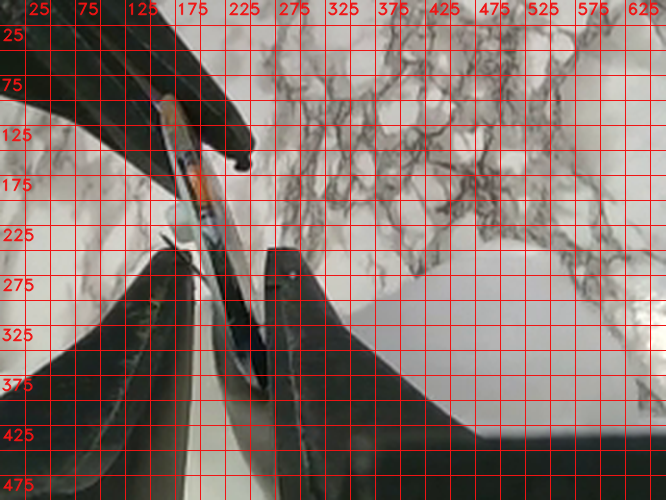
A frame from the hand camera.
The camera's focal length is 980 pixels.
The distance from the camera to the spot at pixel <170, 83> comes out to 140 mm.
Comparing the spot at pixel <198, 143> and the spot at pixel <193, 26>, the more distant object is the spot at pixel <193, 26>.
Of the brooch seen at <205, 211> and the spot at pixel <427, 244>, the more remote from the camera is the spot at pixel <427, 244>.
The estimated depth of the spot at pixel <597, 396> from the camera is 351 mm.
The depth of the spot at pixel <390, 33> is 500 mm.
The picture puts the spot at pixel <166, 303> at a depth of 116 mm.
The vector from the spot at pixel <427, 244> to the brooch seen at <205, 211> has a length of 292 mm.
